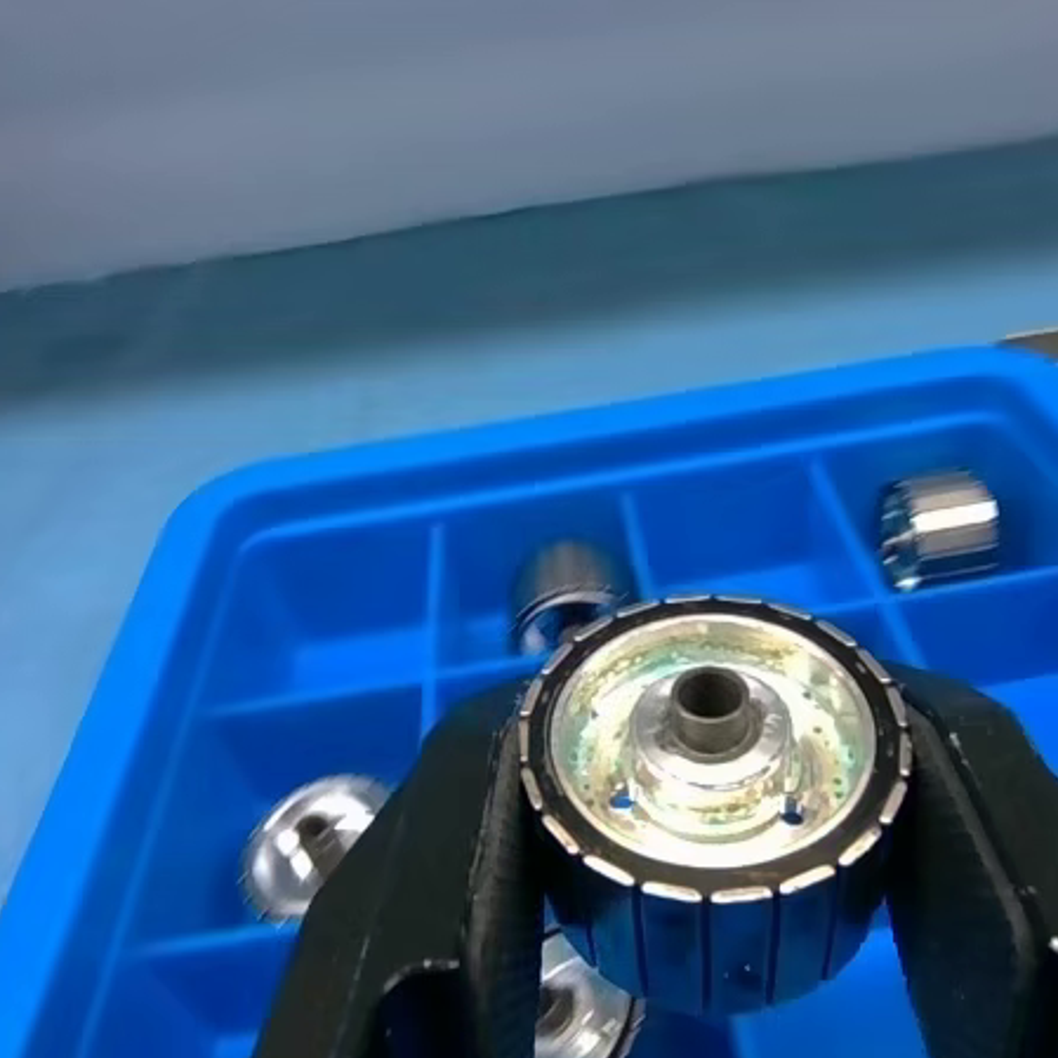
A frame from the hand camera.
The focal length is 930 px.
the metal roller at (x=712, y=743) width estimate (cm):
3.4
